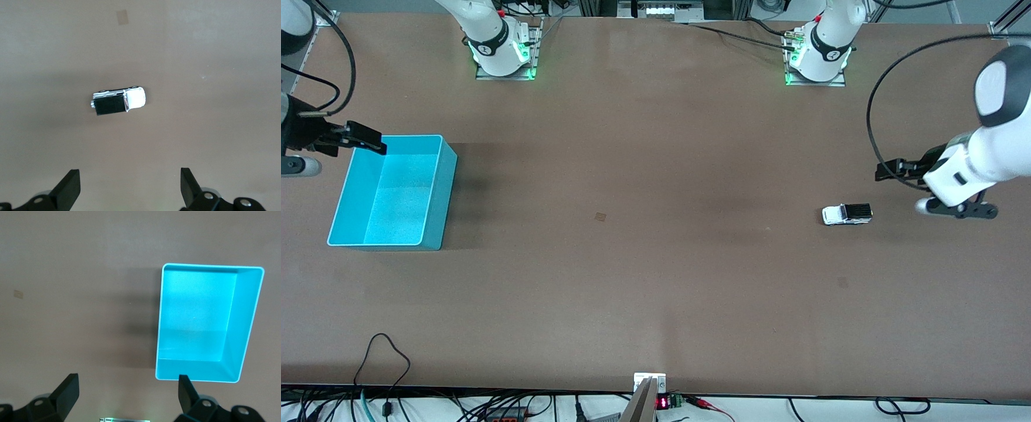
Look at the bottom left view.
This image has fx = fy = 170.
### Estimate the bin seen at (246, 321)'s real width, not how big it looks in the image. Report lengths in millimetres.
About 253 millimetres.

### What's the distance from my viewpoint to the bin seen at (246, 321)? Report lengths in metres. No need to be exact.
The bin seen at (246, 321) sits about 0.45 metres away.

